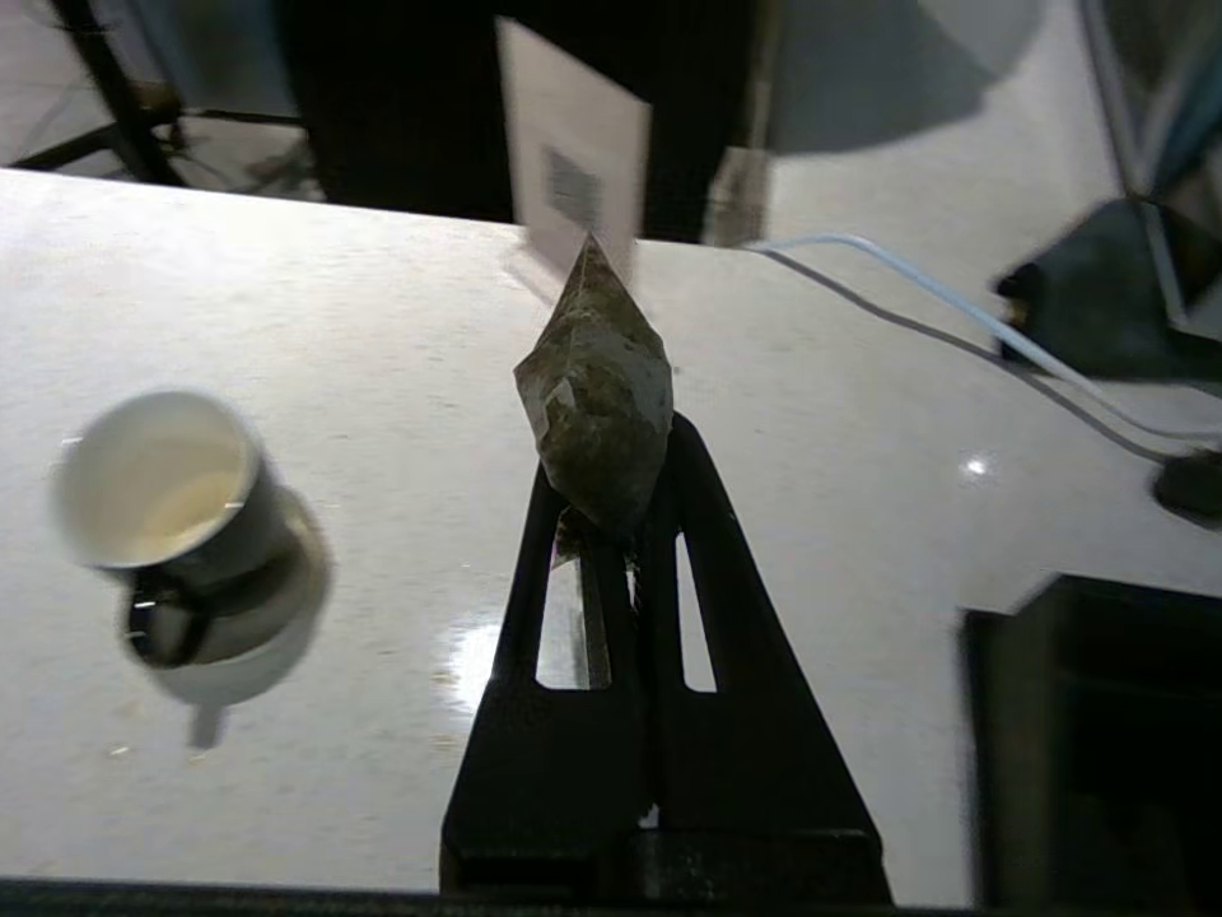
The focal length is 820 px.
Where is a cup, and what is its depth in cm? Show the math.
Location: (175, 507)
Opposite edges: (112, 409), (256, 646)
Size in pixels = √((256 − 112)² + (646 − 409)²) = 277 px
True size ≈ 13.0 cm
Distance from the camera = focal length × true size ÷ size in pixels = 820 × 13.0 ÷ 277 = 38.5 cm
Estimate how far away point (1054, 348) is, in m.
0.47
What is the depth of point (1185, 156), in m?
0.41
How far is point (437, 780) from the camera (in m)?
0.37
